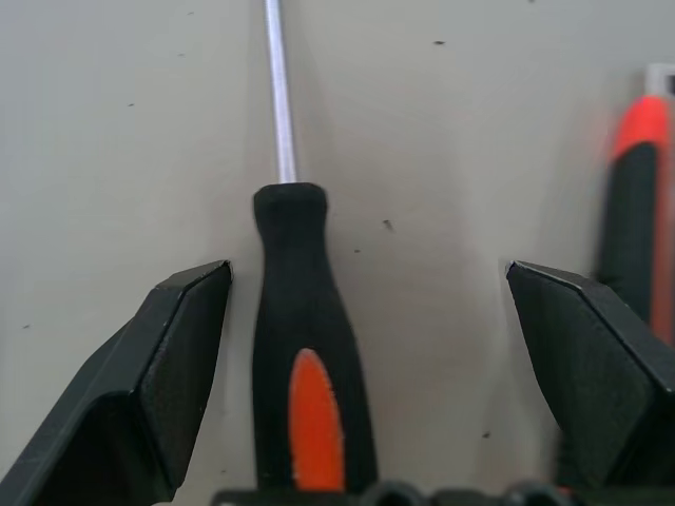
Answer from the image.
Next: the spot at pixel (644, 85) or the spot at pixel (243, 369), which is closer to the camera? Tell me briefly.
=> Looks like the spot at pixel (243, 369).
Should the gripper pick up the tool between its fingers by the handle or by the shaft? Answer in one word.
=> Handle
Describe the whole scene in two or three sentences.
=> A screwdriver with a black and orange handle lies on a pale surface dotted with small dark specks, between two black gripper fingers. Another tool with a black and red handle is partly visible at the right edge, partly hidden behind the right finger.
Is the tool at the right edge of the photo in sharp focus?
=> No, it's blurry
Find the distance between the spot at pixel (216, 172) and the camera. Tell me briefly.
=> Depth: 4.4 inches.
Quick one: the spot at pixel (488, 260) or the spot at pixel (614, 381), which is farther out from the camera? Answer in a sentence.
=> The farther one is the spot at pixel (488, 260).
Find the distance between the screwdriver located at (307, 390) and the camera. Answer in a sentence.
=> The screwdriver located at (307, 390) sits about 3.0 inches away.
